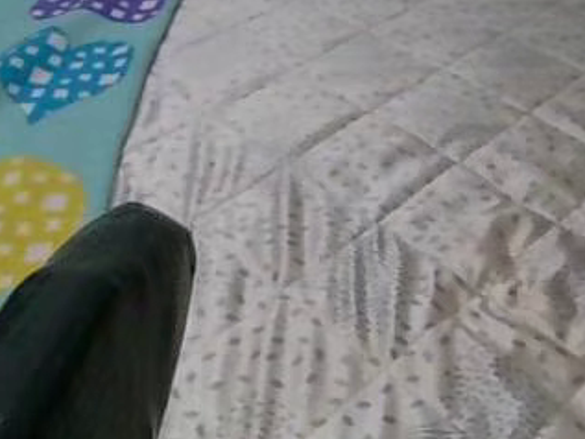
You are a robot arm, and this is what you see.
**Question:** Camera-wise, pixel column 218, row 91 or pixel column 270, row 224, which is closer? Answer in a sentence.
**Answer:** Looking at pixel column 218, row 91 and pixel column 270, row 224, what sits nearer the lens is pixel column 270, row 224.

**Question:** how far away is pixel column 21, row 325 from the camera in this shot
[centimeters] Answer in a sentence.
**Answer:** The estimated depth of pixel column 21, row 325 from the camera is 7.1 centimetres.

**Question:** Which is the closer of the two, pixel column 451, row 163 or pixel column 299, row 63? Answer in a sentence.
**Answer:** Of pixel column 451, row 163 and pixel column 299, row 63, the shallower in depth is pixel column 451, row 163.

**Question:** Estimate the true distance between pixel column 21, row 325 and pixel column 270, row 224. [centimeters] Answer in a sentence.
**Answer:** Measured point to point, pixel column 21, row 325 and pixel column 270, row 224 are 51.0 centimetres apart.

